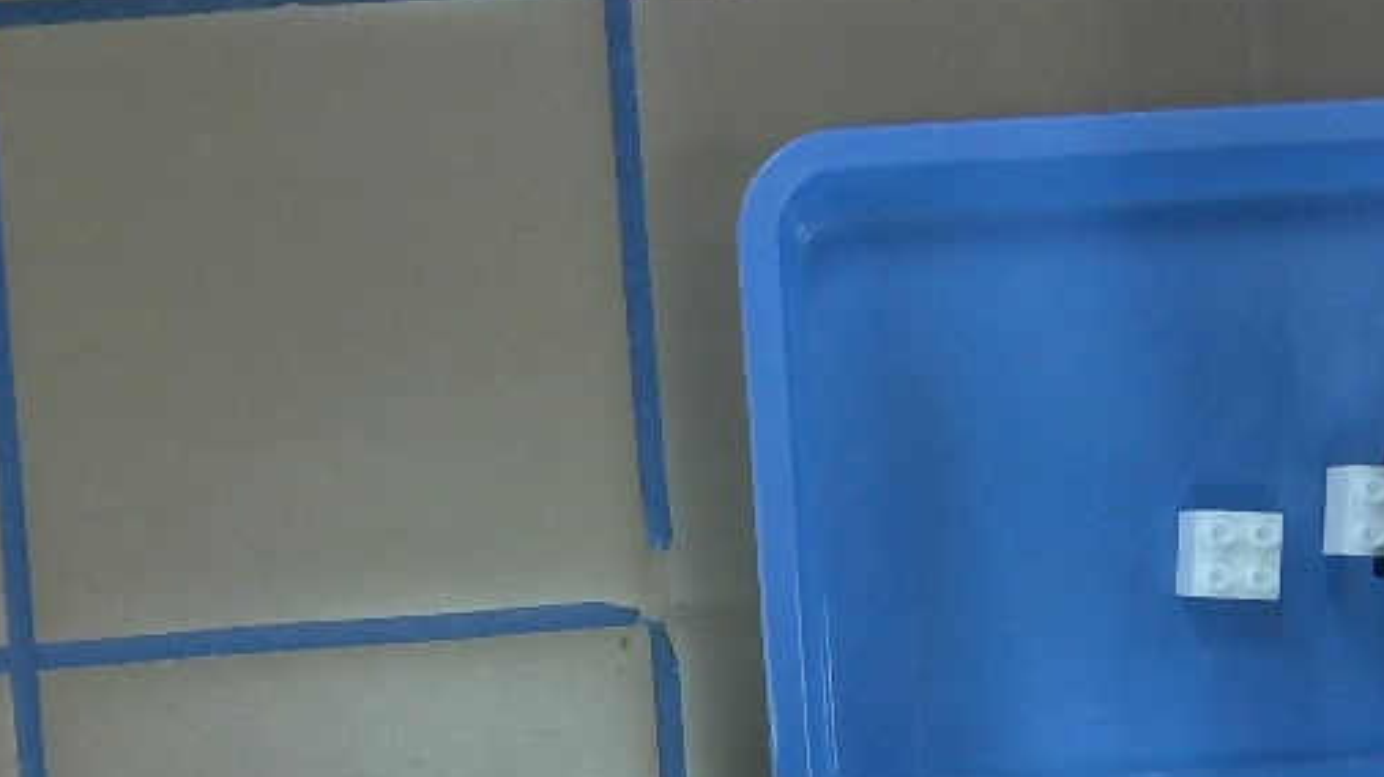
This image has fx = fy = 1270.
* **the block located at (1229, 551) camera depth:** 46.8 centimeters
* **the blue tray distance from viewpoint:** 48.6 centimeters
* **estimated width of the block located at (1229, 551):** 3.5 centimeters
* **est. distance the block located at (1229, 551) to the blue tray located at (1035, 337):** 10.8 centimeters
